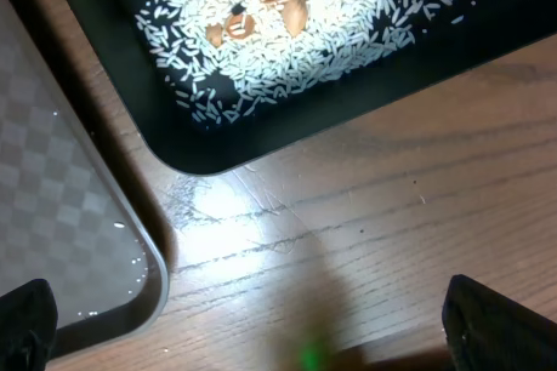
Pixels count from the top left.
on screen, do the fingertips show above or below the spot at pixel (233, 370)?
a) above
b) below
a) above
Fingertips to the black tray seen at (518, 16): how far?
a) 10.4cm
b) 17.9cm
b) 17.9cm
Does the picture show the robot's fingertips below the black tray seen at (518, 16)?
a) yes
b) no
a) yes
